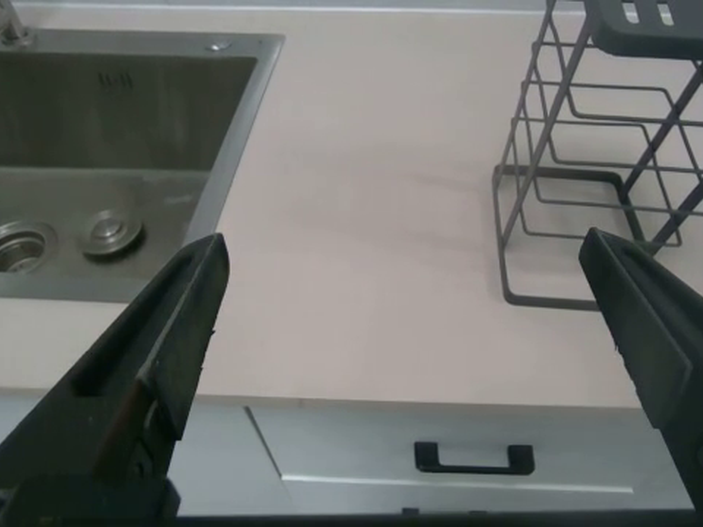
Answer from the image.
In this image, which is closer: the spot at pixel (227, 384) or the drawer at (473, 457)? The spot at pixel (227, 384)
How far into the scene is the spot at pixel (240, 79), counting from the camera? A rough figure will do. Roughly 24 inches
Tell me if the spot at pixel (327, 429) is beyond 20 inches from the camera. Nope
